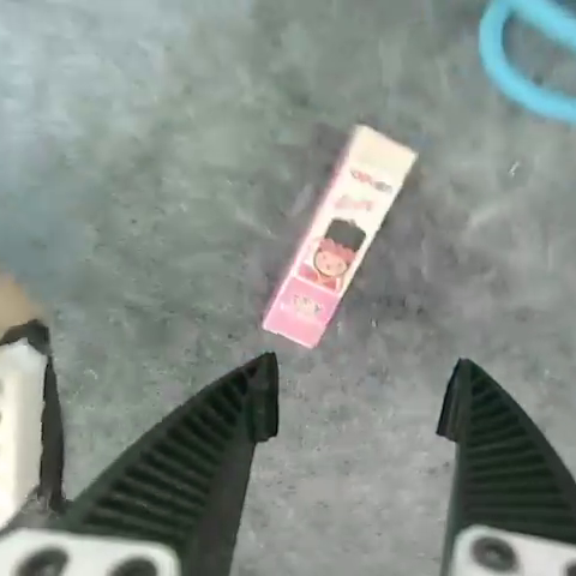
the pink eraser physical width - 1.6 centimetres.
true length of the pink eraser - 5.9 centimetres.
